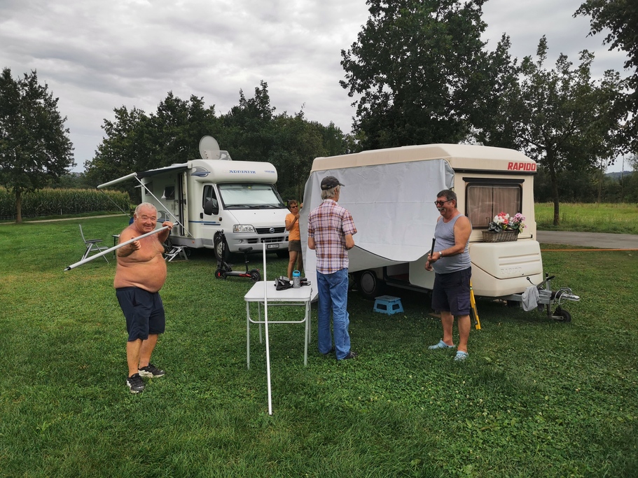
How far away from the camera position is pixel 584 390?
3.77 metres

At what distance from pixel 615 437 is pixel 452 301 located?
177 centimetres

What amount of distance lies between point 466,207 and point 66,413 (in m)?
4.81

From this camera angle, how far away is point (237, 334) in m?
5.33

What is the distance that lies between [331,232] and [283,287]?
2.42ft

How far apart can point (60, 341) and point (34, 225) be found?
79.2 ft

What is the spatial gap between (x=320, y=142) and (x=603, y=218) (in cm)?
1865

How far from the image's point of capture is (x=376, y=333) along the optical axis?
5.30 meters

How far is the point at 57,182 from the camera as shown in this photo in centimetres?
2781

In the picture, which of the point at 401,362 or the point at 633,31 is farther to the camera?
the point at 633,31

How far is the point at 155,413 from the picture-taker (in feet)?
11.1

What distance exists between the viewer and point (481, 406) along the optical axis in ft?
11.5

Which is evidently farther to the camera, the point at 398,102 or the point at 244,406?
the point at 398,102

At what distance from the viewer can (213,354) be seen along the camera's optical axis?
4.69 m

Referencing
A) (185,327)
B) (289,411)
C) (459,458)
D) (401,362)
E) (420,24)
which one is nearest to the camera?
(459,458)

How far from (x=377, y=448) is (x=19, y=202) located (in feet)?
97.3

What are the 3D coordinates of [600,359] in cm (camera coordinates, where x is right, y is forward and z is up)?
(275, 446, -118)

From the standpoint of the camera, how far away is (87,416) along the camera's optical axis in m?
3.36

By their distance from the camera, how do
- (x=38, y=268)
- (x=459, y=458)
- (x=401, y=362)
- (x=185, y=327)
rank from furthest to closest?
(x=38, y=268), (x=185, y=327), (x=401, y=362), (x=459, y=458)

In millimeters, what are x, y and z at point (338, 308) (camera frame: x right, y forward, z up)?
(186, 4340, -666)

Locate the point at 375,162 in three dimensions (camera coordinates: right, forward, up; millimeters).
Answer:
(828, 6664, 1124)

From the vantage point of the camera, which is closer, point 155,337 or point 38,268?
point 155,337

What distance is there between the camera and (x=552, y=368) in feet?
13.9
